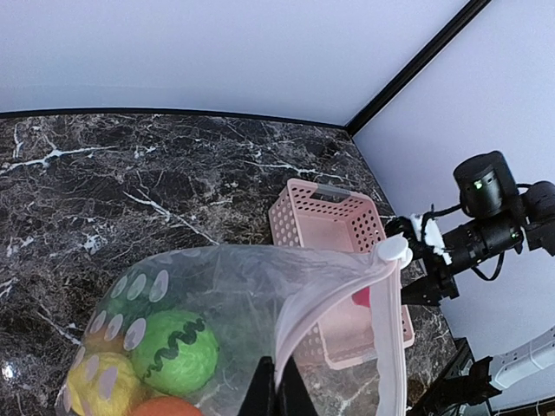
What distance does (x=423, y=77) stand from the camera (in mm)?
704

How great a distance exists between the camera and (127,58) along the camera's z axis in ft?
1.353

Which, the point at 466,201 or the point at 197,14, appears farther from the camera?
the point at 197,14

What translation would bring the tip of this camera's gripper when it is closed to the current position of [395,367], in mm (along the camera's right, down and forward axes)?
(54, 17, 20)

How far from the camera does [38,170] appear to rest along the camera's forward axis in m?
0.342

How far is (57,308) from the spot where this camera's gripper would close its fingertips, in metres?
0.324

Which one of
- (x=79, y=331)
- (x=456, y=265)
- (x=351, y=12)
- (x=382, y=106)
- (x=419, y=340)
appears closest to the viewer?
(x=79, y=331)

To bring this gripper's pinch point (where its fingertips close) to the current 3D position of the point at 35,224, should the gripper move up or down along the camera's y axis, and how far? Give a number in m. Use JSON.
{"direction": "up", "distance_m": 0.035}

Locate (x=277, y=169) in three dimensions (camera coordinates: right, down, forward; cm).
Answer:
(1.4, -8.1, 59.8)

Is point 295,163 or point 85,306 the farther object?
point 295,163

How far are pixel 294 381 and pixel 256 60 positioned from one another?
0.576m

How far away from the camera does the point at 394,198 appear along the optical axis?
0.833m

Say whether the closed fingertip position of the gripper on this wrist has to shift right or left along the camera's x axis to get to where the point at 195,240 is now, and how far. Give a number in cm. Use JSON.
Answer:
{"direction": "left", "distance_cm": 11.2}

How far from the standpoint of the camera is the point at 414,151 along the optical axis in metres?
0.760

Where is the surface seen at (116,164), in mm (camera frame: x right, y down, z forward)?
(-239, -70, 418)

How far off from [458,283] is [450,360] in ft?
0.692

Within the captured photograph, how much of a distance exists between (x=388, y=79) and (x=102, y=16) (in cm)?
72.1

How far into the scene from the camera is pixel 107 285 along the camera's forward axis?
33.0cm

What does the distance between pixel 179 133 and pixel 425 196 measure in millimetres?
650

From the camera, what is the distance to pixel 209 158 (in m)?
0.523

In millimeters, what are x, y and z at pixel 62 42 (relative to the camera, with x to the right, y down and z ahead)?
(-315, -252, 324)

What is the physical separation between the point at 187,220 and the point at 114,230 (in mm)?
113

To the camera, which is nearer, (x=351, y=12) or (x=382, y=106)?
(x=351, y=12)

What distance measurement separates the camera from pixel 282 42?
0.517 meters

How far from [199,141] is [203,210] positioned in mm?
145

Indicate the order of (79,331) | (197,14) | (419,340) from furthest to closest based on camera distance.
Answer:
(419,340) → (197,14) → (79,331)

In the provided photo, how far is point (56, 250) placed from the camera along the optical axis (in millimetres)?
312
